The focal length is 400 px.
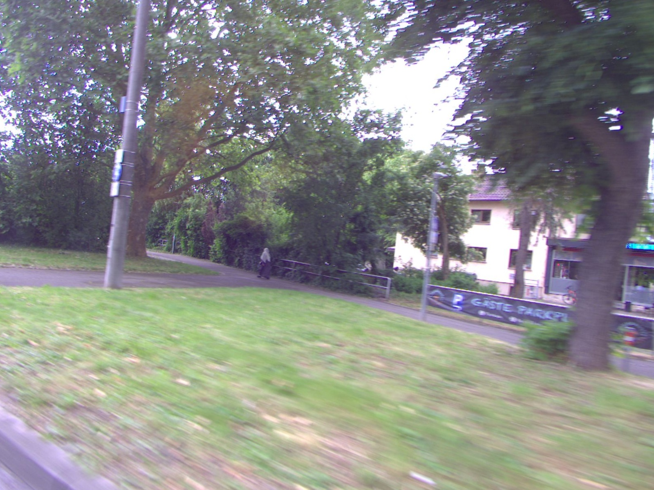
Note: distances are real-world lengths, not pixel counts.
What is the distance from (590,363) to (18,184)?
1905cm

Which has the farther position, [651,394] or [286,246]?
[286,246]

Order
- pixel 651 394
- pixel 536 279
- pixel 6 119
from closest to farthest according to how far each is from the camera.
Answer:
pixel 651 394
pixel 6 119
pixel 536 279

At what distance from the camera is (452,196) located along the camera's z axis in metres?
21.3

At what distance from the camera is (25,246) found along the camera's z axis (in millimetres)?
17148

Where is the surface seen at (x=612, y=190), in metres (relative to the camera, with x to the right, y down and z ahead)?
(4.83, -0.88, 7.15)

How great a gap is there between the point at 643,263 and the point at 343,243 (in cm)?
1804

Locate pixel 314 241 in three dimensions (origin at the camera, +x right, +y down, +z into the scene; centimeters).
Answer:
(-62, -14, 1855)

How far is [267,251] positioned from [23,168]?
11095 mm

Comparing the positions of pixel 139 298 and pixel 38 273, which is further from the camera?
pixel 38 273

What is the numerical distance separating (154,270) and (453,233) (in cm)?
1684

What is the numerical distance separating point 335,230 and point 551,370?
1353cm

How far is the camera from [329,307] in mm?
10880

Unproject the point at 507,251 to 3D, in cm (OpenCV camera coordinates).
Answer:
(1301, 49, 2986)

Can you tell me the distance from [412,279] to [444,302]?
4681 mm

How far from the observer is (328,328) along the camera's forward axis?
25.3ft

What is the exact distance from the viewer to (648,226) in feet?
24.9

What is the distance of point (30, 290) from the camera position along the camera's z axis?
7307 mm

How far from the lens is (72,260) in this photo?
47.3ft

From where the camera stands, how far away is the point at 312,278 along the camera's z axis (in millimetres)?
20928

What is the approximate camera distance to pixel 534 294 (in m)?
28.6

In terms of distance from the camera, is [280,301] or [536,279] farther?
[536,279]

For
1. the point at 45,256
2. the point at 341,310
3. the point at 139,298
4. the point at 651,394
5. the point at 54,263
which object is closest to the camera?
the point at 651,394
